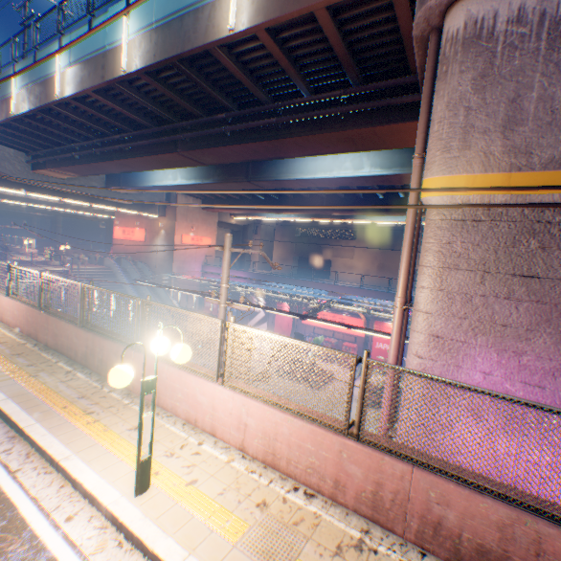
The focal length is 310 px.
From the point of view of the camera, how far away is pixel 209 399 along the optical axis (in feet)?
19.1

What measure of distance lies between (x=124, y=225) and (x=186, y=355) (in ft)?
134

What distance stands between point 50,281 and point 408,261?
1034 cm

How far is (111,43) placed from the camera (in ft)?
37.2

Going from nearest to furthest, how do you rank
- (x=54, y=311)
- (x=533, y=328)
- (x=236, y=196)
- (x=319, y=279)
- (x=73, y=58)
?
(x=533, y=328)
(x=54, y=311)
(x=73, y=58)
(x=236, y=196)
(x=319, y=279)

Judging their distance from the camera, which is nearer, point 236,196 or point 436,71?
point 436,71

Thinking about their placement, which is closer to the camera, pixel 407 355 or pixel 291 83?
pixel 407 355

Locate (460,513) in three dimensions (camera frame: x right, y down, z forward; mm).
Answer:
(2144, 2764, 3613)

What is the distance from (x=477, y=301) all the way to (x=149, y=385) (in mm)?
5103

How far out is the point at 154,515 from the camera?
13.2ft

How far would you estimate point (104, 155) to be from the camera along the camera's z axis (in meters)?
18.1

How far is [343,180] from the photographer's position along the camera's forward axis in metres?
16.6

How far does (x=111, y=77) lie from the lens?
37.6ft

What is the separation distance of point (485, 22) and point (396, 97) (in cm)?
497

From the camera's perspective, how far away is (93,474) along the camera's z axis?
4.64 metres

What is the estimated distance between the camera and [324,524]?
13.6ft

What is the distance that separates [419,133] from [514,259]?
2787mm

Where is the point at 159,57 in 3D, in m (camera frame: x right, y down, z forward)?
(-3.92, -7.23, 9.98)

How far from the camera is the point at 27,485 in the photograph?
4.57 m

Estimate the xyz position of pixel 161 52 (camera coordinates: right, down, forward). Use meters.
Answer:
(-3.84, -7.37, 9.92)

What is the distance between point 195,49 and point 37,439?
10448 millimetres

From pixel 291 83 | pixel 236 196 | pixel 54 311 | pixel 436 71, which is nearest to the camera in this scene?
pixel 436 71
